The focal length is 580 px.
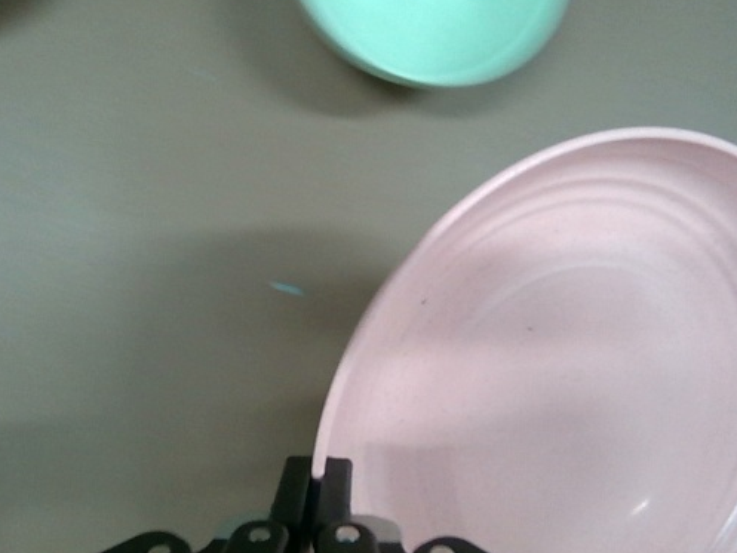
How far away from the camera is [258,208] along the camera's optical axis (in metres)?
0.305

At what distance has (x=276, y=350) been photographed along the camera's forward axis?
31.0 centimetres

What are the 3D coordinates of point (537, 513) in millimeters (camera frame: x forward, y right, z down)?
(195, 58, 81)

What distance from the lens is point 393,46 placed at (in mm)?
301

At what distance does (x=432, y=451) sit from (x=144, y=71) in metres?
0.233

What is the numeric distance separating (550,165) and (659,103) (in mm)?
240

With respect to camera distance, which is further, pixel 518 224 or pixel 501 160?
pixel 501 160

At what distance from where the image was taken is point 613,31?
0.350 metres

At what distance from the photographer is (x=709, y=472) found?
206mm

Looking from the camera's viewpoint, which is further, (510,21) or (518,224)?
(510,21)

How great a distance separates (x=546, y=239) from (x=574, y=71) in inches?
8.20

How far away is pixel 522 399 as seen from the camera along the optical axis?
7.46 inches

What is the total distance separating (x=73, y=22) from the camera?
0.918 feet

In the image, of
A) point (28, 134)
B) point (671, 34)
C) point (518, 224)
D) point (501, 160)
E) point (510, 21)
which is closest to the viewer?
point (518, 224)

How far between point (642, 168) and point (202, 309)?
21.6cm

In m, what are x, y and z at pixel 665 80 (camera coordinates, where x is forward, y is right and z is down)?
(0.360, 0.183, -0.120)

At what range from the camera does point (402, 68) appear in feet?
0.962

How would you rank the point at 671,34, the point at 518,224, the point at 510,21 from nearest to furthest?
the point at 518,224 → the point at 510,21 → the point at 671,34

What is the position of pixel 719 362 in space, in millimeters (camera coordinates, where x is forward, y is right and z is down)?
(201, 123, 30)

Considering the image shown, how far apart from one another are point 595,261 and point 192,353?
206mm

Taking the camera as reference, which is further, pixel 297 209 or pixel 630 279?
pixel 297 209

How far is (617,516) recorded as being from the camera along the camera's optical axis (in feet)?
0.658

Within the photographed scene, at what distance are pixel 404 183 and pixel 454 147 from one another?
0.119 ft
